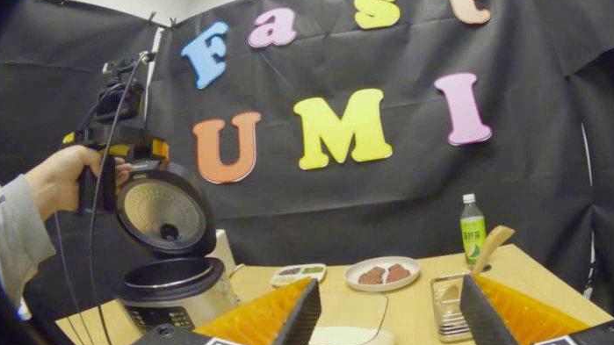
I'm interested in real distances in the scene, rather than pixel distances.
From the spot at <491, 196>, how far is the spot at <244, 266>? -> 940 mm
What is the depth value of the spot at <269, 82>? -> 1123 mm
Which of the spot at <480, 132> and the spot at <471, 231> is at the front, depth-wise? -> the spot at <471, 231>
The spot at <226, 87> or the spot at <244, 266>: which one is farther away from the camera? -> the spot at <226, 87>
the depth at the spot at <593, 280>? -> 585 mm
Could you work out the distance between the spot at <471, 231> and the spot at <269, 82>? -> 973 mm
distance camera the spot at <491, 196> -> 823 mm
